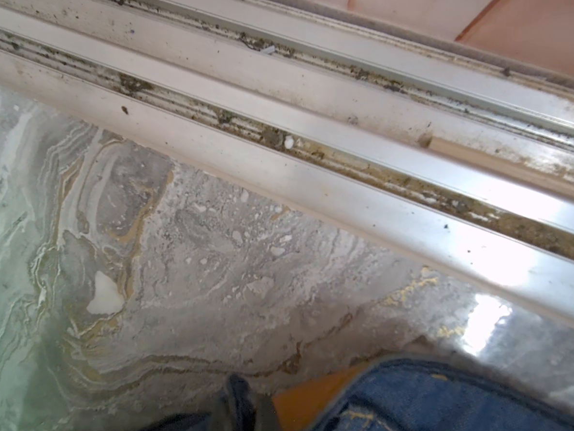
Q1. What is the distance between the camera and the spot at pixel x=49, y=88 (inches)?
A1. 5.8 in

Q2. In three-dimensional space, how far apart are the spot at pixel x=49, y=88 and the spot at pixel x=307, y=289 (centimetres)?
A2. 15.2 cm

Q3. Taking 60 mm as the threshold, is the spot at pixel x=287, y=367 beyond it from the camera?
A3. yes

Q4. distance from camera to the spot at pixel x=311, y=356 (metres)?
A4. 0.134 m

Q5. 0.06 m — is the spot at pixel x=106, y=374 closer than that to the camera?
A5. no

